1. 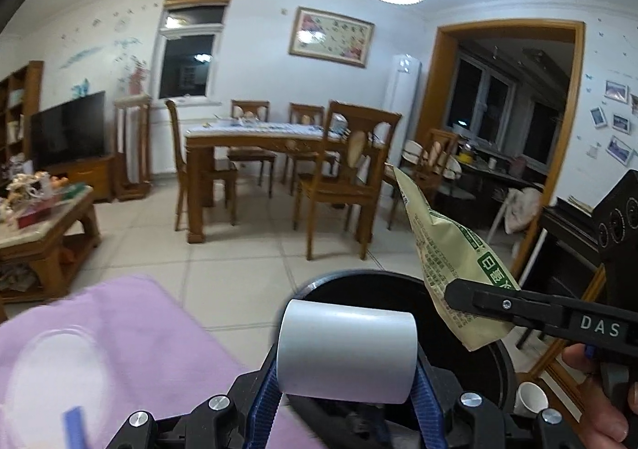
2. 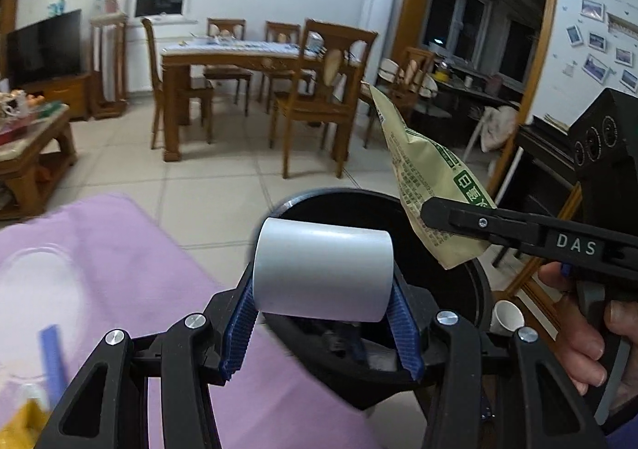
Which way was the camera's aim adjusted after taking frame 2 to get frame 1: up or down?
up

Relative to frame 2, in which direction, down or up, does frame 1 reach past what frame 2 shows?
up

